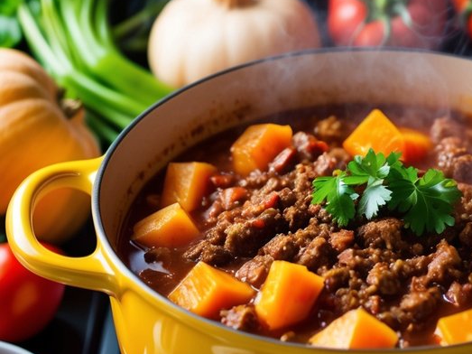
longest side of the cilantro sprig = 6.1 centimeters
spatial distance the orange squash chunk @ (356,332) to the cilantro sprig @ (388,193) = 7.4 centimeters
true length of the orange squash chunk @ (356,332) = 3.3 centimeters
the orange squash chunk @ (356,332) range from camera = 65.8 centimeters
